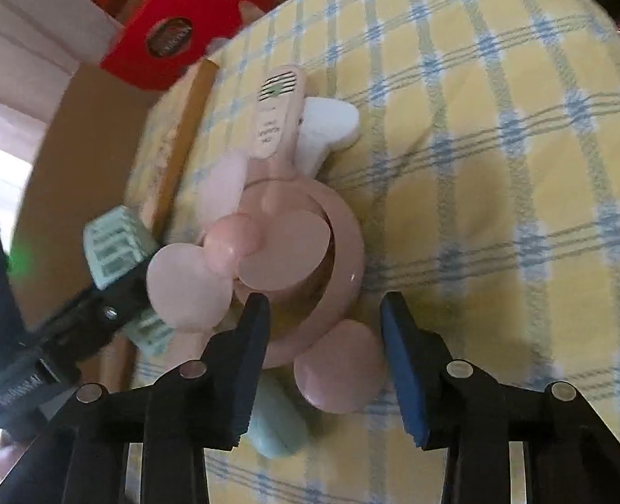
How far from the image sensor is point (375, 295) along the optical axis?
0.14 meters

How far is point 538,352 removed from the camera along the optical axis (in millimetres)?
92

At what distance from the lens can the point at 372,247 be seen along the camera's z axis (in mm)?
142

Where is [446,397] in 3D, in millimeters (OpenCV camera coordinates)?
(31, 35, 74)

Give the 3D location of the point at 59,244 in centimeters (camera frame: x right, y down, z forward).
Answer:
(-23.9, 0.0, 28.0)

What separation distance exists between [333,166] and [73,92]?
32.5cm

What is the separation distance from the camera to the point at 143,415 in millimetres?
71

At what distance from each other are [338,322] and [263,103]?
12.3 centimetres

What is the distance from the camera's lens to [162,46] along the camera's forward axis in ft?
1.76

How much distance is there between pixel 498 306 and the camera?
0.343ft

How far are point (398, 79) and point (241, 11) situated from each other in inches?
19.44

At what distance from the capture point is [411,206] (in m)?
0.13

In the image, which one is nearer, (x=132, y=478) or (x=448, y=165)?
(x=448, y=165)

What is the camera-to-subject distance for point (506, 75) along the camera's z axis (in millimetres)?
117

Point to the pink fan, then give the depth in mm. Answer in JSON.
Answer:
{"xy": [285, 249], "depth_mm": 119}

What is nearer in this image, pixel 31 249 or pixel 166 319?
pixel 166 319

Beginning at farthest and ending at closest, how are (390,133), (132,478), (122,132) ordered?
(122,132), (132,478), (390,133)

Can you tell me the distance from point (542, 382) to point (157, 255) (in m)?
0.14
